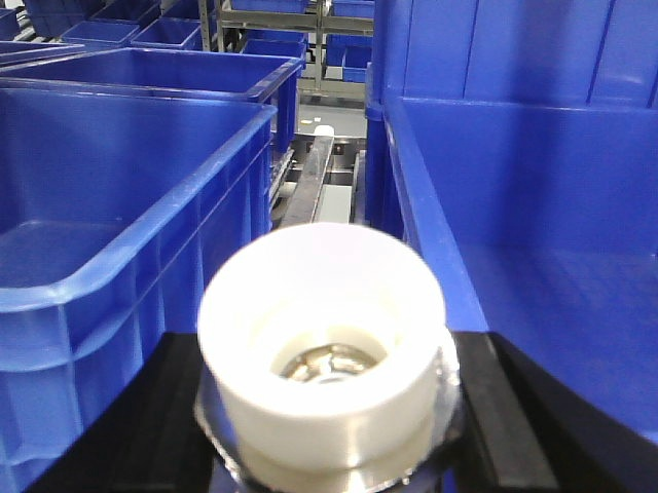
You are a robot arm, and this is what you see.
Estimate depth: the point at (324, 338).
It's about 10.2cm away.
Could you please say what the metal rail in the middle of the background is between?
Blue bins
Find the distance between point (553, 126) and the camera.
Looks like 53.2cm.
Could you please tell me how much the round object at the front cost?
Sorry, the photo can't show that.
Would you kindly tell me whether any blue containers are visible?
Yes, there are.
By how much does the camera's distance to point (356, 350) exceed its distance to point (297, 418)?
It's 2.4cm farther away.
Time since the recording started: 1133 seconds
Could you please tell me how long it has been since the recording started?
1133 seconds
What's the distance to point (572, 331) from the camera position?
46.4cm or so.
